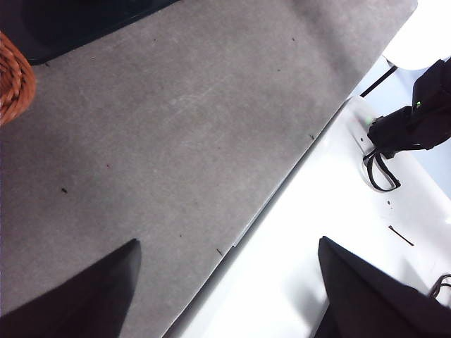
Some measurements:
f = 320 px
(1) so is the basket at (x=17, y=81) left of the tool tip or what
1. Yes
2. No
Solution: 1
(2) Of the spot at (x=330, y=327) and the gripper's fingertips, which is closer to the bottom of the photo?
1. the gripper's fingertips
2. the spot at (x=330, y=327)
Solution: 2
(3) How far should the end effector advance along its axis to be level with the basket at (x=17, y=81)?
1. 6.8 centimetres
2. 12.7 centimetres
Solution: 2
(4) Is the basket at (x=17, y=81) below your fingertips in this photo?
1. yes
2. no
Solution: 2
